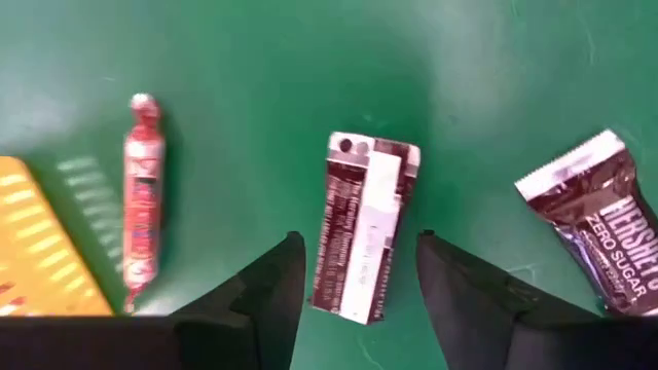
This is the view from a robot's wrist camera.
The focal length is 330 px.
Q: Figure out the distance from the fingertips to the pink-red candy. Report lengths in m. Number only.
A: 0.086
Q: Which way and how far, horizontally and vertically, to line the fingers up with the white label (m)?
A: 0.002 to the right, then 0.014 up
Q: distance camera the white label
Report lengths in m. Number only.
A: 0.114
